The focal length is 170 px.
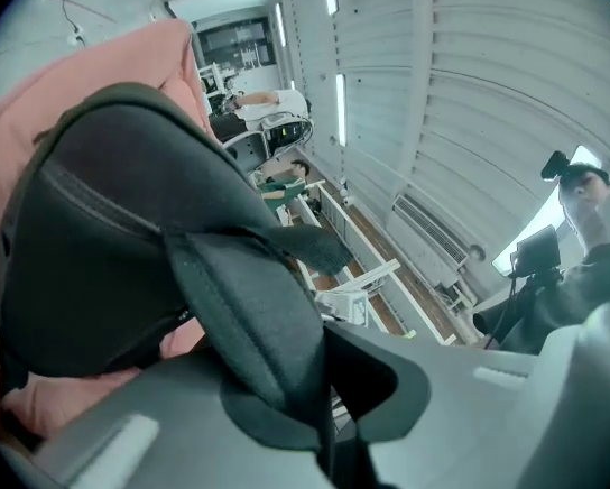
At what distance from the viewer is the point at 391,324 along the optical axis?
6.514 ft

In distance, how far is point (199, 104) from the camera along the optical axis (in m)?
0.300

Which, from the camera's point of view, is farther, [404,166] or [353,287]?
[404,166]

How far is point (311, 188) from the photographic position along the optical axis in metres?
3.250

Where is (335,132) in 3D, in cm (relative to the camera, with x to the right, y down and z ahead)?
(71.9, -272.4, 360.5)

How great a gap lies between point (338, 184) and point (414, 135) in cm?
242.9

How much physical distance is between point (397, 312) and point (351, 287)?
0.834 meters

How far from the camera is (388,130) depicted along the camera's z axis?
6.997 feet

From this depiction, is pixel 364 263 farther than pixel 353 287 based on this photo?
Yes

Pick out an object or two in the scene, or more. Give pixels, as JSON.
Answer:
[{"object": "wide strap", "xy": [252, 321]}]

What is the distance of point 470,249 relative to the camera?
127.5 cm

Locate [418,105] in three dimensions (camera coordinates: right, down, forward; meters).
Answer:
(1.290, -1.605, 1.354)

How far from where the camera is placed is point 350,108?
8.796ft

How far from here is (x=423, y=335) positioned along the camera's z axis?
58.46 inches

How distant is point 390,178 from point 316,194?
4.647 feet

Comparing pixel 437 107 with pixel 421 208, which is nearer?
pixel 437 107

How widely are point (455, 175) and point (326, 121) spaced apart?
11.489 ft

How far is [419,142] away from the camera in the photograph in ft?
5.664
